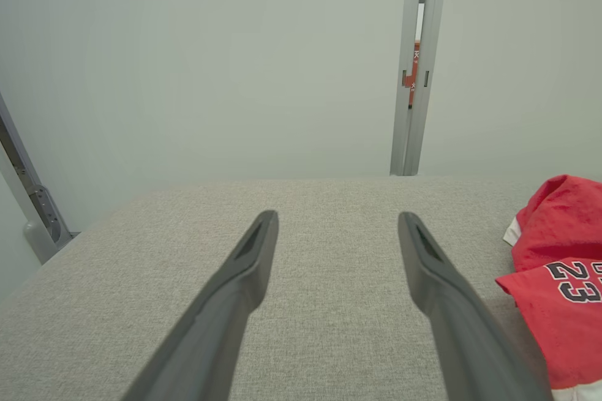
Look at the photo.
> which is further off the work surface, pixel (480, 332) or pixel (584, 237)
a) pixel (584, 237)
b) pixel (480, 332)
b
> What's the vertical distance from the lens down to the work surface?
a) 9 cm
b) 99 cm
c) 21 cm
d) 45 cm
c
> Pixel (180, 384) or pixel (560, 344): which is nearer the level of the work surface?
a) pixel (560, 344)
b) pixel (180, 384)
a
